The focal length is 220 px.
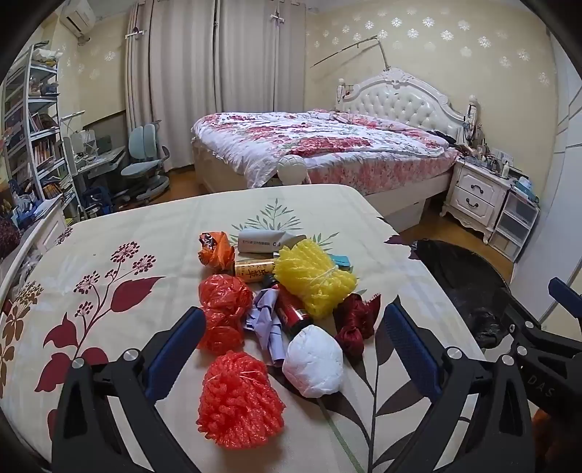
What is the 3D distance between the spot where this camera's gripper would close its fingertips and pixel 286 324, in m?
0.069

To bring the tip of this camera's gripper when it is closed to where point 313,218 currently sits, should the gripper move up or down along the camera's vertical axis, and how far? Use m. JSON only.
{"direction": "up", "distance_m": 0.077}

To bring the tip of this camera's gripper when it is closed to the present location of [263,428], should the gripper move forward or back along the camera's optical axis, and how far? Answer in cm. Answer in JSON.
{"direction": "back", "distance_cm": 3.6}

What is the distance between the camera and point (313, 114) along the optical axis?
2131 mm

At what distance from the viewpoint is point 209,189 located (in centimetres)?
191.8

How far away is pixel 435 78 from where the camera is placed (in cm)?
144.2

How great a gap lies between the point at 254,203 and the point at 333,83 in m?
3.242

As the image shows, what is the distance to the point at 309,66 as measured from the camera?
2.623 m

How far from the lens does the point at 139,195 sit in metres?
1.950

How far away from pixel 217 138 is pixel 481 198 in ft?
6.499

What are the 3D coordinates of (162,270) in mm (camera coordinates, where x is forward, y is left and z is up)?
(259, 172, -34)

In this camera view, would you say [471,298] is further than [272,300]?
Yes

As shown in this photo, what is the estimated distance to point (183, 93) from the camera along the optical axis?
2.013 meters

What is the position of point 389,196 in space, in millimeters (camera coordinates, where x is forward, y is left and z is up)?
(1093, -517, 258)

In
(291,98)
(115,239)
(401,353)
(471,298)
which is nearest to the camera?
(401,353)

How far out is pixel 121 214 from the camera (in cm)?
39.6

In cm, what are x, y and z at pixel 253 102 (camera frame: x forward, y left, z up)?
(255.9, 52.6, 193.2)

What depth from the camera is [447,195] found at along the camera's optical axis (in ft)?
5.161

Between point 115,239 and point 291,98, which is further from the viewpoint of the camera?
point 291,98

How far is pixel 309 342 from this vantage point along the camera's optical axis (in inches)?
6.03

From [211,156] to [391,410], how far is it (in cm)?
150.5

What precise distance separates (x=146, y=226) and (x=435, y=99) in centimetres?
252.2

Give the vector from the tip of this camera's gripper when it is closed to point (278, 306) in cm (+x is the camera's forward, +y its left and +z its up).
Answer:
(7.0, 1.3, -2.2)

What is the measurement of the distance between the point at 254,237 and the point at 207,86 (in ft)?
9.402

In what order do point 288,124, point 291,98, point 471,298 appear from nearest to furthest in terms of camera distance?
point 471,298 < point 288,124 < point 291,98

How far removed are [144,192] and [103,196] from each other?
607 millimetres
